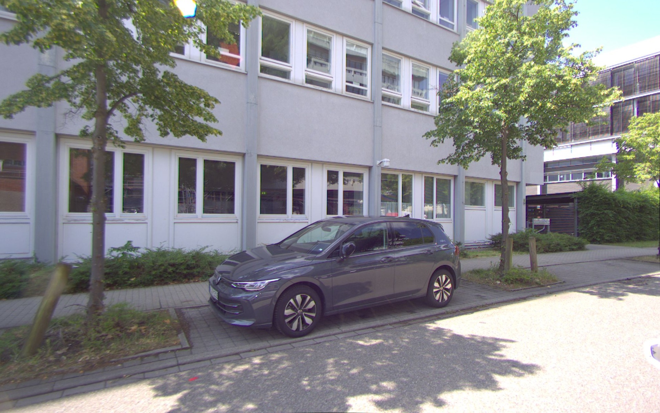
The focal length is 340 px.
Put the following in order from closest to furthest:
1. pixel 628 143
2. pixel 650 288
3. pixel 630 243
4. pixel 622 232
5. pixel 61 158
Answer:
pixel 650 288
pixel 61 158
pixel 628 143
pixel 630 243
pixel 622 232

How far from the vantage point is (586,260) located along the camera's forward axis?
1093 centimetres

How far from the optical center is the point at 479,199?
16057 millimetres

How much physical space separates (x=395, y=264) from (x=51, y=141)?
8058 mm

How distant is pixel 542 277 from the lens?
7.66 m

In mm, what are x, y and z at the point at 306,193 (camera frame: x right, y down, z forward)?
(-836, -489, 11054)

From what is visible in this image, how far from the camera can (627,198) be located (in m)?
18.3

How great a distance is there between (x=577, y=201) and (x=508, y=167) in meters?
5.27

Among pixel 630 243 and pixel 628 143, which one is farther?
pixel 630 243

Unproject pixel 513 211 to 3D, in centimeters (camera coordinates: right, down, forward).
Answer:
(909, 14, 1705)

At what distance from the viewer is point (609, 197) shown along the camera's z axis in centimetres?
1789

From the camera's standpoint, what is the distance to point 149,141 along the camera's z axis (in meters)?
8.54

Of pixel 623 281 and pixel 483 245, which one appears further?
pixel 483 245

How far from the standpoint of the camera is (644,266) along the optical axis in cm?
1002

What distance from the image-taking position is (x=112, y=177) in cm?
832

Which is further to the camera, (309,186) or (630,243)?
(630,243)

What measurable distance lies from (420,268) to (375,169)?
722 cm

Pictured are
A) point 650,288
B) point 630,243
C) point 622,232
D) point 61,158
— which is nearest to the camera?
point 650,288

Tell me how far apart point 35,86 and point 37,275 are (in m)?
3.51

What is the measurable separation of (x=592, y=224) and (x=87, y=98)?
850 inches

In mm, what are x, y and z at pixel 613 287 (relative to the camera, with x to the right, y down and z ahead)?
(5999, 1618, 7239)

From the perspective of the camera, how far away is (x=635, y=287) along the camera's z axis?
279 inches

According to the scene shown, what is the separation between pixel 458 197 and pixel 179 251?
11253 millimetres
